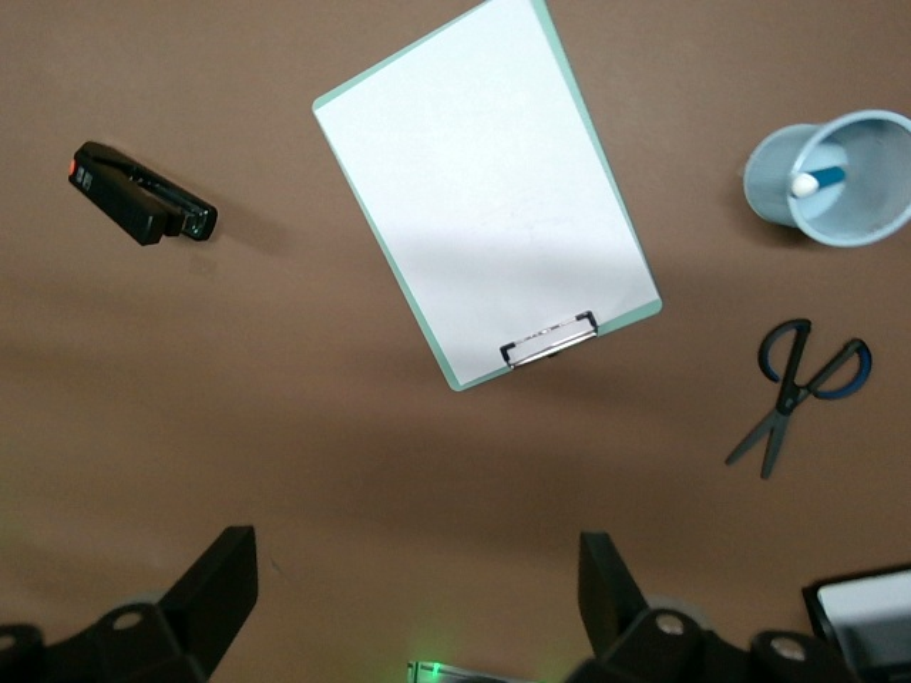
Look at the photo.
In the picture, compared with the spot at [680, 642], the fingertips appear higher.
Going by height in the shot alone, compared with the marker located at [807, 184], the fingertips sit lower.
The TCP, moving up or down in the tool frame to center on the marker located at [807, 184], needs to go 0.142 metres up.
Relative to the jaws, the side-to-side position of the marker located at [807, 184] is 0.244 metres to the right.
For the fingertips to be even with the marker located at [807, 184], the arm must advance 0.213 metres.
